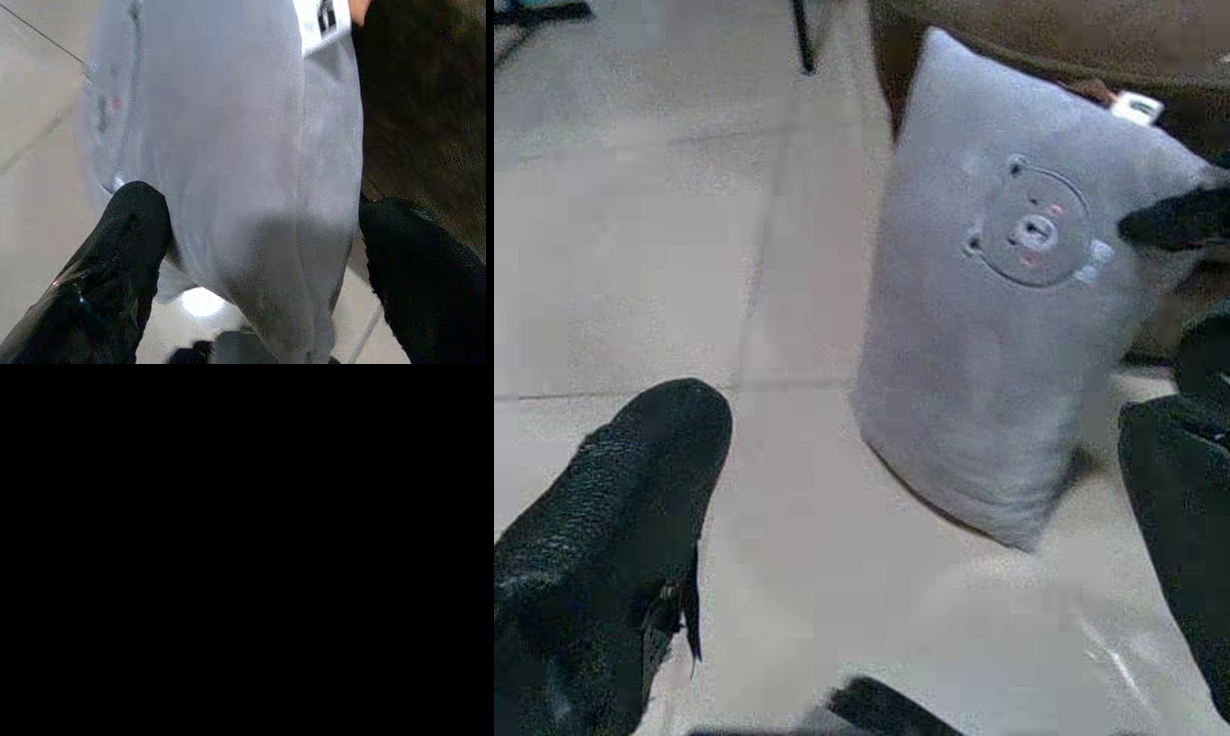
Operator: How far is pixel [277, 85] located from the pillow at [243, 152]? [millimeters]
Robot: 18mm
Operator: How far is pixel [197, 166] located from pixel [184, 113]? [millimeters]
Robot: 17mm
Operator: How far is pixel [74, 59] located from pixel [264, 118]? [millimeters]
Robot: 578mm
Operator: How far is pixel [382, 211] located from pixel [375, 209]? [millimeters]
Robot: 3mm
